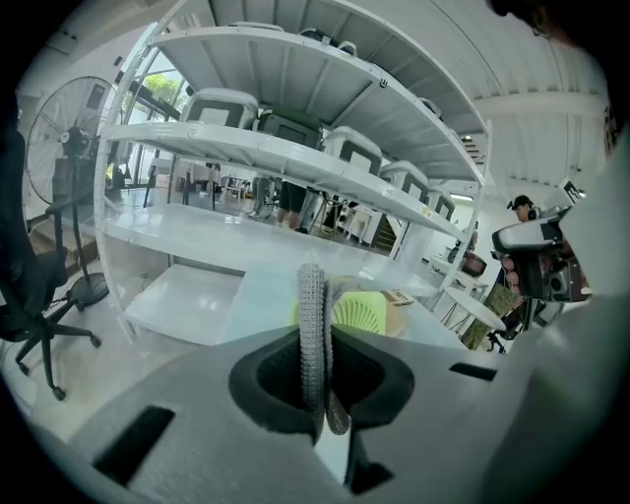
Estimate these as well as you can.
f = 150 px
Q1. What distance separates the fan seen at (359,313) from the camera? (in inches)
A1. Roughly 6.3 in.

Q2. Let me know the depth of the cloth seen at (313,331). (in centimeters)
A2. I'd say 7.6 cm.

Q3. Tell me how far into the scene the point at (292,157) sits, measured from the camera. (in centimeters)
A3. Estimated at 38.8 cm.

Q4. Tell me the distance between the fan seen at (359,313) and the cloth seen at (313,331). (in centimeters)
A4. Best guess: 10.5 cm.

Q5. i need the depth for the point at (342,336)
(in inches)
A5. Looks like 3.3 in.

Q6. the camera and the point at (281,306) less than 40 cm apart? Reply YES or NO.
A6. YES

